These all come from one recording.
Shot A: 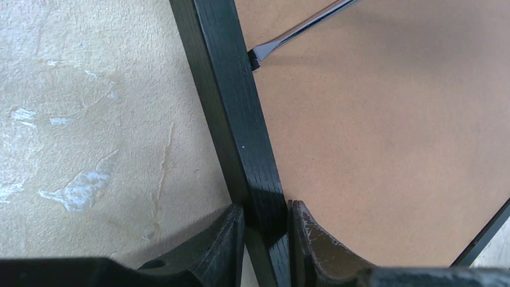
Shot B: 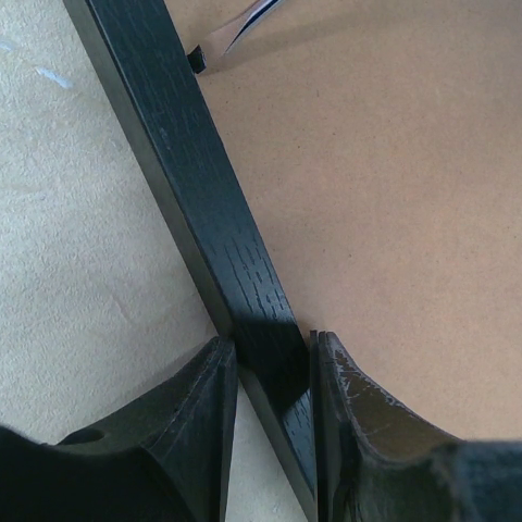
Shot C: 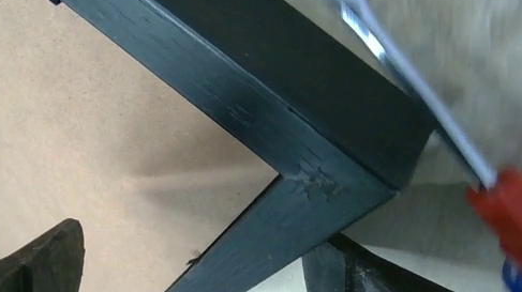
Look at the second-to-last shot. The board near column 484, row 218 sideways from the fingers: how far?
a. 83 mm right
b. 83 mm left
a. 83 mm right
